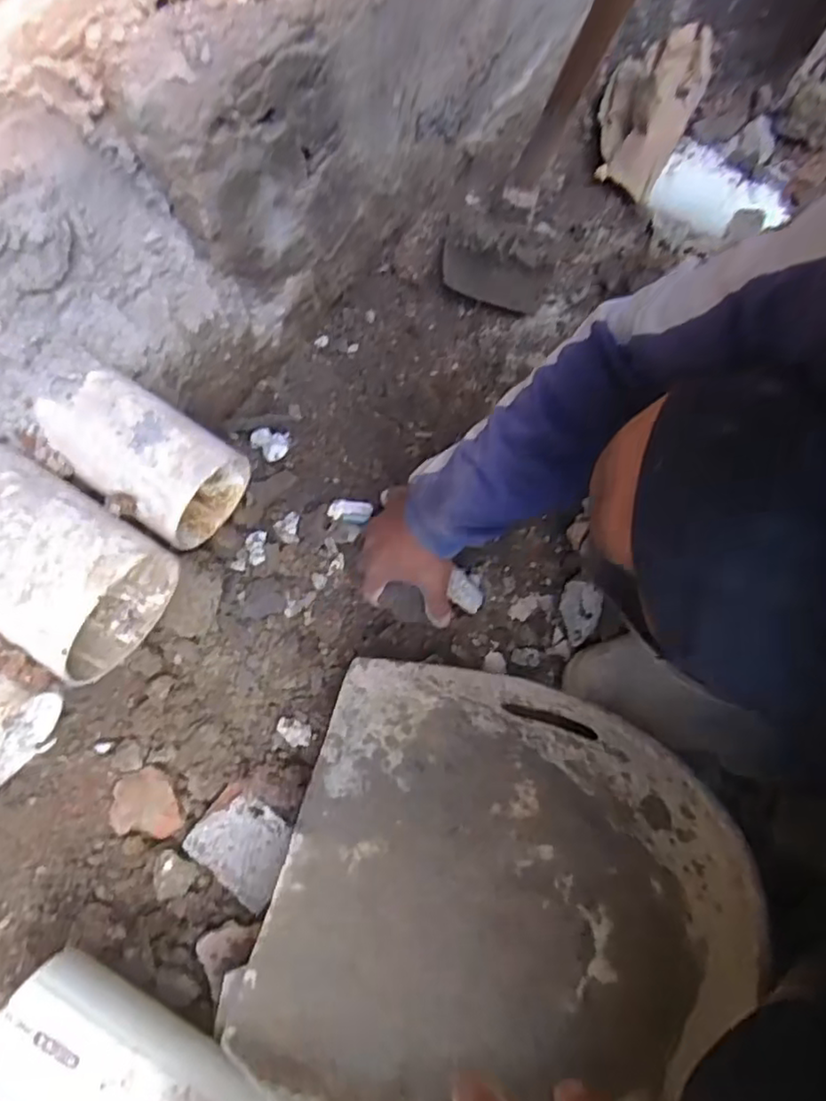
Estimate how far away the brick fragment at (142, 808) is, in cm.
72.8
